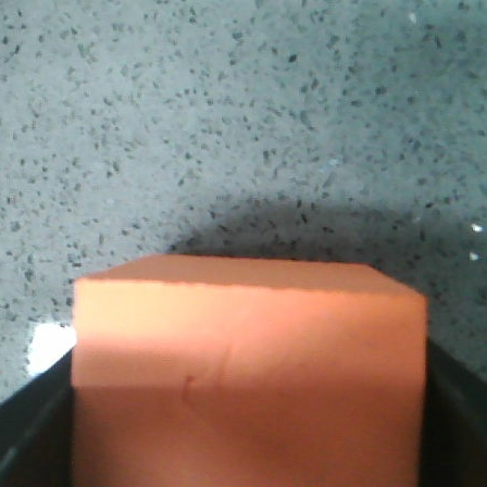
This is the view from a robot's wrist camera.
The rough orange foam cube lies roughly 1.3 inches from the fingertips.
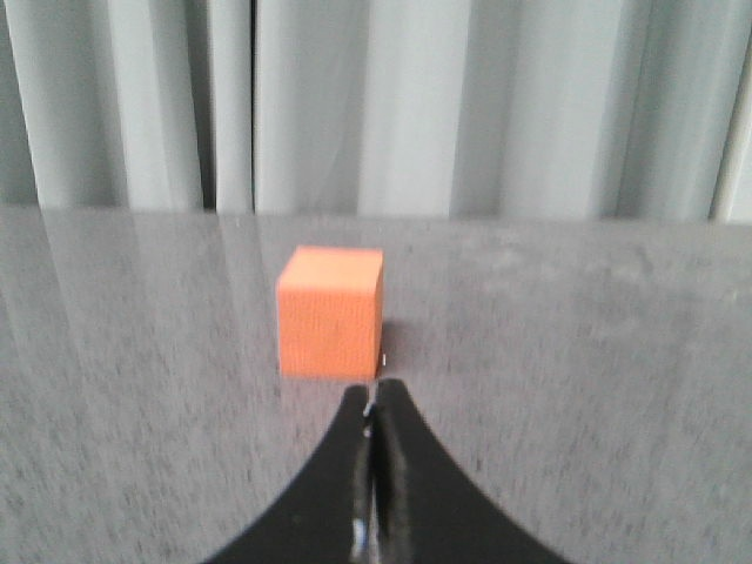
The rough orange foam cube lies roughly 8.9 inches from the fingertips.
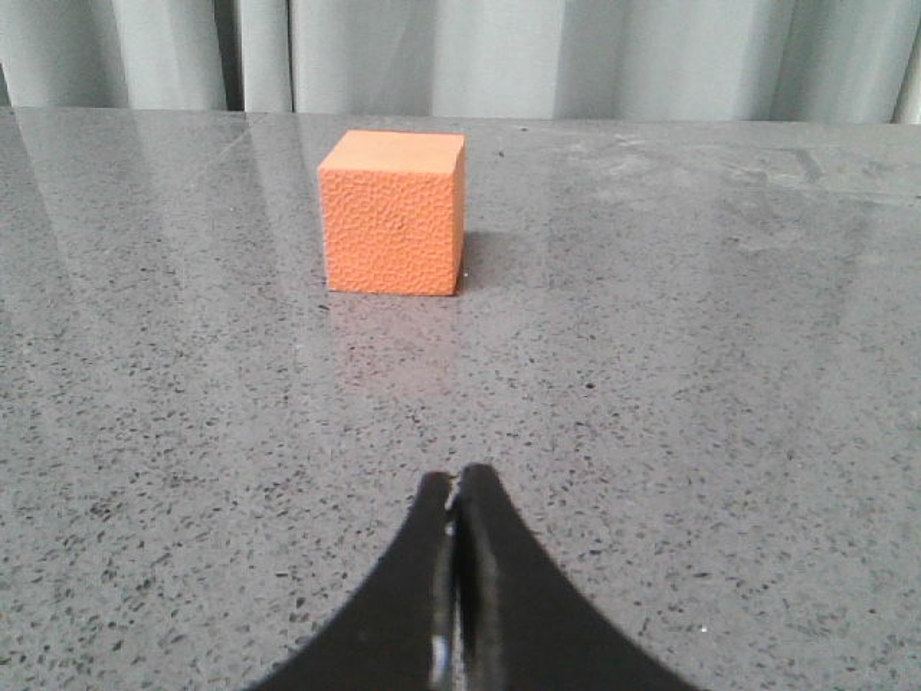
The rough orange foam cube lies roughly 8.4 inches from the fingertips.
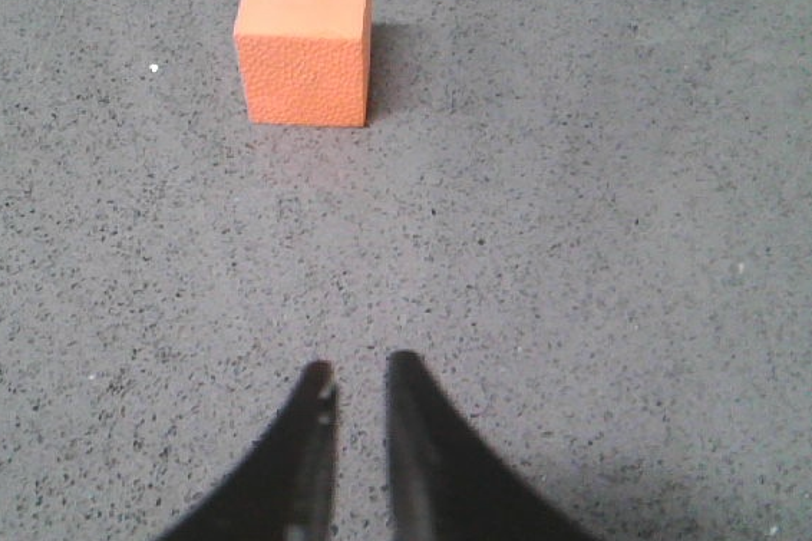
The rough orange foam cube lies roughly 9.5 inches from the fingertips.
